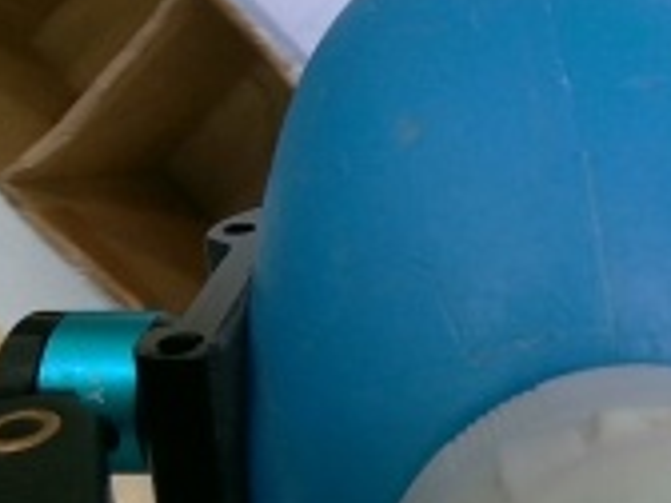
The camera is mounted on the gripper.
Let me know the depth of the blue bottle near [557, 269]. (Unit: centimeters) Roughly 7.5 centimeters.
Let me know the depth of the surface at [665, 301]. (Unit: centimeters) Roughly 7.3 centimeters.
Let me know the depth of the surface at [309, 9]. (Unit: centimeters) Roughly 44.8 centimeters.
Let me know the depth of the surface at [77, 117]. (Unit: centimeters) Roughly 29.9 centimeters.
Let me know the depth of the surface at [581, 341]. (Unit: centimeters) Roughly 7.2 centimeters.
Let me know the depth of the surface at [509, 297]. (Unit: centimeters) Roughly 7.5 centimeters.
